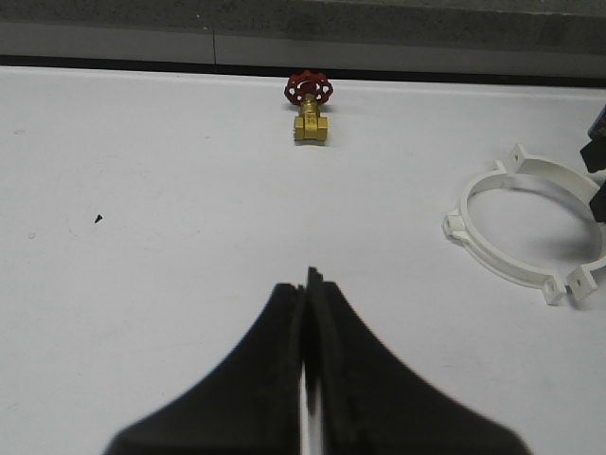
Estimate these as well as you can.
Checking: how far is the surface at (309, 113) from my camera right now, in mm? 482 mm
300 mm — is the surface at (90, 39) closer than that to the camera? nope
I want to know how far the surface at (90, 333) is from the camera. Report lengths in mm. 330 mm
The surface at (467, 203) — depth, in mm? 444 mm
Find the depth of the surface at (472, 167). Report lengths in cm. 48 cm
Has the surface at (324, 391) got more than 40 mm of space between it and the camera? yep
